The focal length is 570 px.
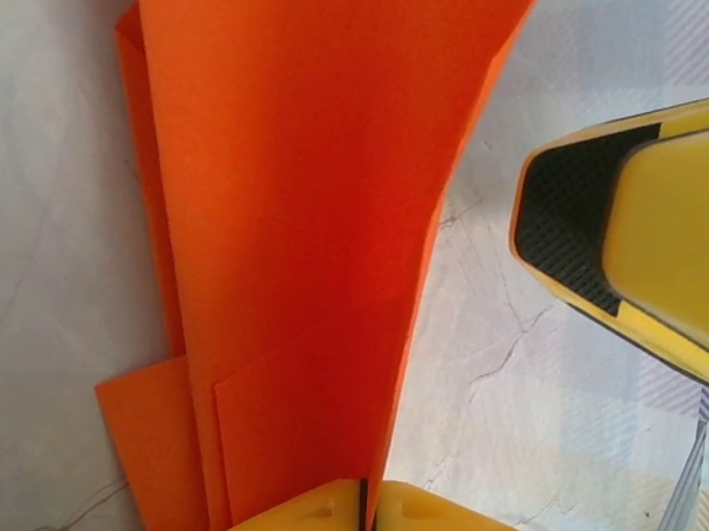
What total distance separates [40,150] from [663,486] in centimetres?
48.6

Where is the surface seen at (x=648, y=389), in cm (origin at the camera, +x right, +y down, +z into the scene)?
(17.6, 7.4, 33.3)

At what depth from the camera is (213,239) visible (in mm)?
74

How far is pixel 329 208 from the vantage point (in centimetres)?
8.0

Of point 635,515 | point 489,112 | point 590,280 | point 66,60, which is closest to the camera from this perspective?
point 66,60

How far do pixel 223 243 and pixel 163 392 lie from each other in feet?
0.068

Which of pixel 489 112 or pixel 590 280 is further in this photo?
pixel 489 112

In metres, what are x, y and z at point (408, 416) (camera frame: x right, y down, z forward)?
(0.012, 0.033, 0.124)

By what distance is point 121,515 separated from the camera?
0.072 meters

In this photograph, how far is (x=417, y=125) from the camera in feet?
0.258

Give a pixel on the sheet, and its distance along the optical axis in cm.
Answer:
(302, 165), 7.7 cm

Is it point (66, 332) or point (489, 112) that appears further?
point (489, 112)

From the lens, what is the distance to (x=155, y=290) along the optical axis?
7.3cm

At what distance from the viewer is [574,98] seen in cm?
18.4

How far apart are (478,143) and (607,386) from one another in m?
0.169

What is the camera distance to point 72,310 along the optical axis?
0.065 m

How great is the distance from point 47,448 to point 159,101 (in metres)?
0.042

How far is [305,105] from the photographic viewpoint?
0.249 feet
